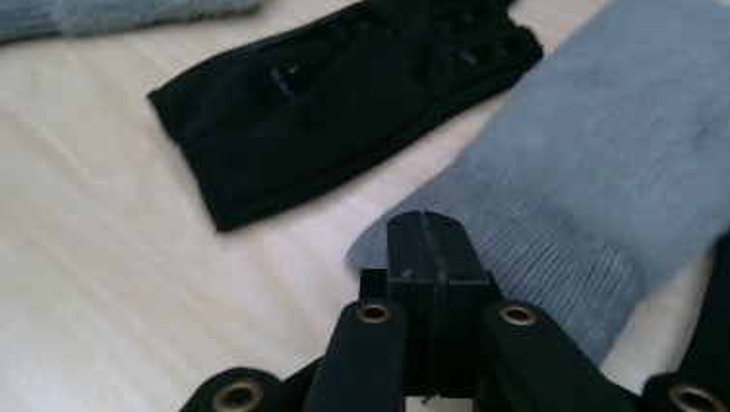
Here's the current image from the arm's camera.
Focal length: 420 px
[request] What's the camera depth reading for the black glove near (347,89)? Use cm. Leave out the unit.
[reply] 18.8
[request] How far back from the lens is the point at (488,300)? Use cm. Leave out the unit.
[reply] 7.7
[request] Which object has the greater depth, the point at (322,82) or the point at (603,186)?
[reply] point at (322,82)
[request] Between the point at (237,117) and the point at (512,318), which is nearer the lens?
[reply] point at (512,318)
